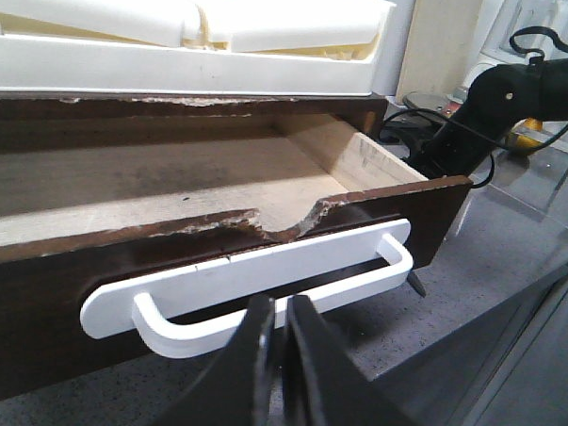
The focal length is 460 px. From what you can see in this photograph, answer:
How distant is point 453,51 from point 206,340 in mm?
1100

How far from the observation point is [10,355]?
0.614ft

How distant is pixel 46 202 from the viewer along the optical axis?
29.6 centimetres

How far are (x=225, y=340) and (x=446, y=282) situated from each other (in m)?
0.41

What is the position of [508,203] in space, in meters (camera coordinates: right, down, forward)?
(0.372, -0.017, 0.777)

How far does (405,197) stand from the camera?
0.952 feet

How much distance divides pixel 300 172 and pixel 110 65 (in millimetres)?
203

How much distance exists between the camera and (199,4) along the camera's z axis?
10.84 inches

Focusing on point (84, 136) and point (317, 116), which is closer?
point (84, 136)

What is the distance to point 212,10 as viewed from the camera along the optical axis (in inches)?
10.95

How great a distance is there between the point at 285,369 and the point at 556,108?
409 mm

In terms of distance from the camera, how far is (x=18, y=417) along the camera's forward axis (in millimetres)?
305

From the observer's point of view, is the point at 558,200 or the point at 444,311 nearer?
the point at 444,311

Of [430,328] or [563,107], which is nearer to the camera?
[563,107]

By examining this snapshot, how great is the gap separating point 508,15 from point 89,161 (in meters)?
1.07

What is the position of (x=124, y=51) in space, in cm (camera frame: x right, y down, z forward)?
(-8.6, -8.7, 25.0)

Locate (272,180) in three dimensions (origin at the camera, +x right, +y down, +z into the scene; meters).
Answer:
(-0.010, -0.028, 0.395)

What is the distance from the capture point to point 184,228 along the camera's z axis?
0.665 feet

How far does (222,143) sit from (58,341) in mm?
261

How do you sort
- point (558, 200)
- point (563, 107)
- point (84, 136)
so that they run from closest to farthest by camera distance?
point (84, 136), point (563, 107), point (558, 200)

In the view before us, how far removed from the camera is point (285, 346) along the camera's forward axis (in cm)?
11.1

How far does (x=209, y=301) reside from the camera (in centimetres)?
22.9

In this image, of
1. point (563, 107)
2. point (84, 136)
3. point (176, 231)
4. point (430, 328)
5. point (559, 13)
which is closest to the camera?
point (176, 231)
